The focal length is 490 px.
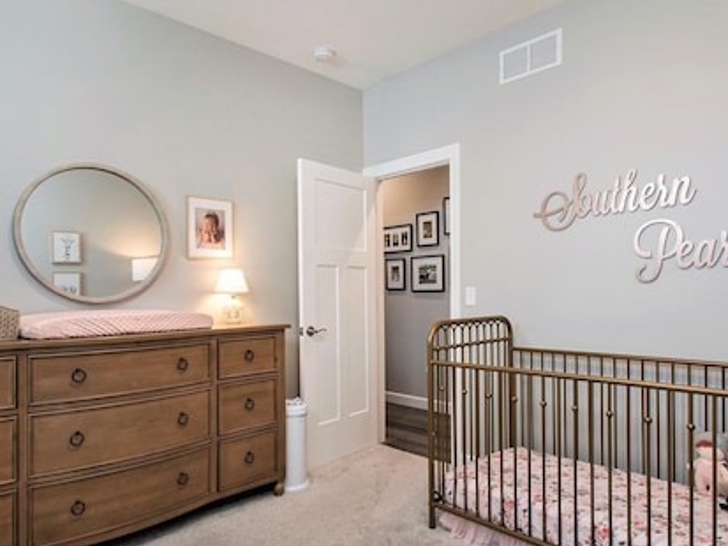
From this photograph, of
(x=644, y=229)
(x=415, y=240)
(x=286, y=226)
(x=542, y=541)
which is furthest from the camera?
(x=415, y=240)

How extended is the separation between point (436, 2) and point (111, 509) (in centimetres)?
285

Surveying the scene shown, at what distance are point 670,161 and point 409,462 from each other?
2.30 metres

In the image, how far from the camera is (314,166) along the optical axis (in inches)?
123

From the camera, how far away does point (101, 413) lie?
2.12 metres

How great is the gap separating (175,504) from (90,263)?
1.23 m

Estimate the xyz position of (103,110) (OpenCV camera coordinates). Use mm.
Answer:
(-1308, -824, 2570)

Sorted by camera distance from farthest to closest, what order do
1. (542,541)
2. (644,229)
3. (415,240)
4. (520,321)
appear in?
(415,240) > (520,321) > (644,229) > (542,541)

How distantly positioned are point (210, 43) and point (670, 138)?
100 inches

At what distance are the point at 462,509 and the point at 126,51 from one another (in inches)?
112

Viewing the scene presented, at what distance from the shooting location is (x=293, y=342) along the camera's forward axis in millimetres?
3284

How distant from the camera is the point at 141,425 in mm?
2224

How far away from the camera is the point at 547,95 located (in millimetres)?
2613

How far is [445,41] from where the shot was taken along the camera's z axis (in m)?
2.96

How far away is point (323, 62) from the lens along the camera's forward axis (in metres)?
3.24

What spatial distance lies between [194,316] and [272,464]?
0.93 m

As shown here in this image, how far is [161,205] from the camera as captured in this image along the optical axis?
2.73 meters

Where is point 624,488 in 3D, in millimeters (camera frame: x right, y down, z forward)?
(1102, 908, 1973)

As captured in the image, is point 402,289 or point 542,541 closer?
point 542,541

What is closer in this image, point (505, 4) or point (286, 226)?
point (505, 4)

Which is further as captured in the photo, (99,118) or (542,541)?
(99,118)

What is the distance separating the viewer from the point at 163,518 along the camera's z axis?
227 centimetres

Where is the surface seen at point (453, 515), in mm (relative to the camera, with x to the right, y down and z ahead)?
(422, 1117, 2214)
